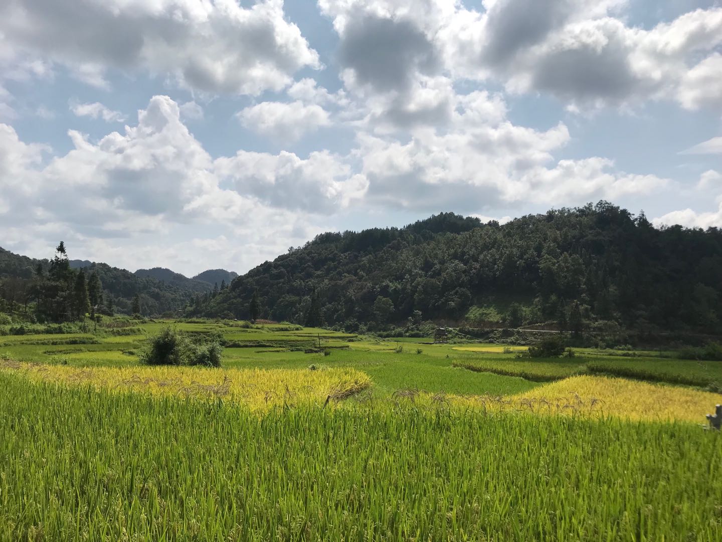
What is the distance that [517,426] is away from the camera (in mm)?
7008

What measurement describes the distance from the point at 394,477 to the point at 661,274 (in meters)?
94.4

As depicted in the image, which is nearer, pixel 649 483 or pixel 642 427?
pixel 649 483

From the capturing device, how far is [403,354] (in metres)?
40.8

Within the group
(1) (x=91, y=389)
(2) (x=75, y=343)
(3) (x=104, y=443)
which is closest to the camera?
(3) (x=104, y=443)

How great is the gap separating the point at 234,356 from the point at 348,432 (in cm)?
3183

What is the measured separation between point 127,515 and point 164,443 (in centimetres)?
187

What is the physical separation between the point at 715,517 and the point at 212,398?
843 cm

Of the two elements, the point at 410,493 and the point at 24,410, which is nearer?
the point at 410,493

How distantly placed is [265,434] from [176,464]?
5.41 ft

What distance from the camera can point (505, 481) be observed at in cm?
430

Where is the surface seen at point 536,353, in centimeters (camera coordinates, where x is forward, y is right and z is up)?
(3319, 1520, -709)

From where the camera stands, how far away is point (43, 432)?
573cm

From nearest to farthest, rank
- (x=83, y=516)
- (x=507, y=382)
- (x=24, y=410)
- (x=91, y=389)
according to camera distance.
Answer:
(x=83, y=516) → (x=24, y=410) → (x=91, y=389) → (x=507, y=382)

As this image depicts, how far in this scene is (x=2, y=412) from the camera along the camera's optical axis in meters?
6.80

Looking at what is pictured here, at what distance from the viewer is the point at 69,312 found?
64.3 m

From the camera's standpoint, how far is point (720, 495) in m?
4.25

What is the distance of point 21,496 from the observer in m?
3.62

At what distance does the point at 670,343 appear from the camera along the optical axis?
163ft

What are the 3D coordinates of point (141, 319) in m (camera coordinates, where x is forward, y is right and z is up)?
(78.88, -45.08, -10.05)

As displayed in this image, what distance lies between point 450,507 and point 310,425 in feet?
11.3

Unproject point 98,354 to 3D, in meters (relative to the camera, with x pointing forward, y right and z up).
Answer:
(29.95, -20.52, -6.51)

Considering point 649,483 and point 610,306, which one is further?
point 610,306
